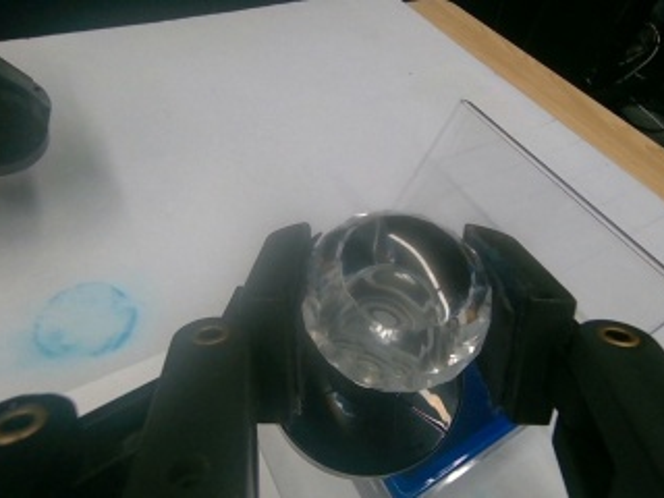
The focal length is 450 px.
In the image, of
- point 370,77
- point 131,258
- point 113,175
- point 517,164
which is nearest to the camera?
point 517,164

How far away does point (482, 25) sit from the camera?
52.7cm

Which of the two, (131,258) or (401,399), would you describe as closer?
(401,399)

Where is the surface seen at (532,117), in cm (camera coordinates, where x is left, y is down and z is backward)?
(-17.6, -11.6, -38.8)

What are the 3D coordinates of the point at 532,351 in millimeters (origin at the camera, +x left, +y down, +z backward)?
(-36, 18, -78)

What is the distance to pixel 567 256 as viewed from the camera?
0.21 metres

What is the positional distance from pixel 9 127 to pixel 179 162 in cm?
10.0

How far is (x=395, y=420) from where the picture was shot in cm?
9.6

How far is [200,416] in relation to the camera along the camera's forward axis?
0.06 m

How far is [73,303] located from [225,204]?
103mm

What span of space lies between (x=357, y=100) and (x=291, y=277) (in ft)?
1.06

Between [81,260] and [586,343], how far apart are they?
0.859ft

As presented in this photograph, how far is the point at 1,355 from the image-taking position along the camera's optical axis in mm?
221

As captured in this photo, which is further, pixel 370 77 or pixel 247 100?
pixel 370 77

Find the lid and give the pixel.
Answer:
[534, 235]

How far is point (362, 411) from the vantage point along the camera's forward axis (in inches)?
3.77

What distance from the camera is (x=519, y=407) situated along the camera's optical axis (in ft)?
0.27

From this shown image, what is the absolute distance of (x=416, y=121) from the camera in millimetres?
369

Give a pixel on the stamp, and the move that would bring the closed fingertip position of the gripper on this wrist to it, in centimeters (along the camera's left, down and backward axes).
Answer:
[393, 301], offset (0.1, 0.2, 2.5)
